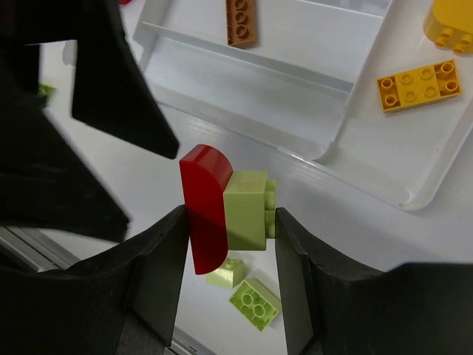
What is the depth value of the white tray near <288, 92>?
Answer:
12.3 inches, roughly.
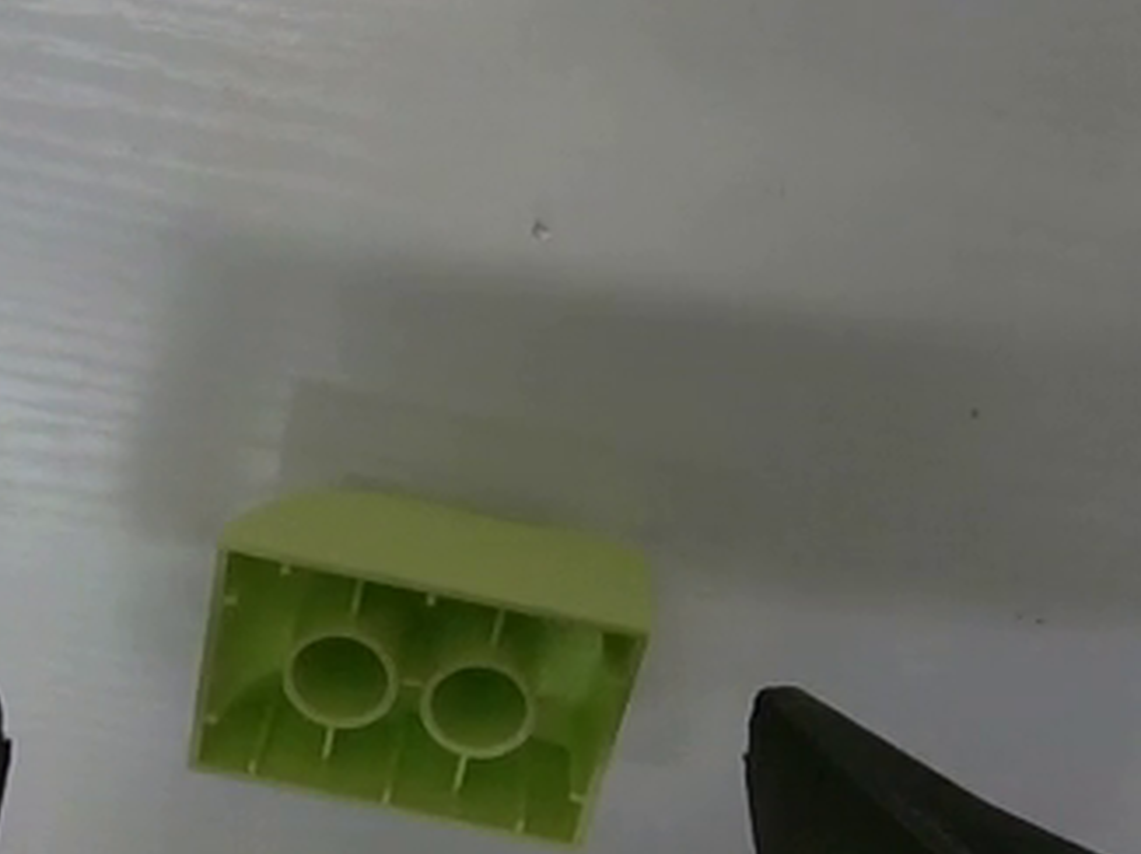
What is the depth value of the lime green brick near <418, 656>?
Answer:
6.1 inches, roughly.
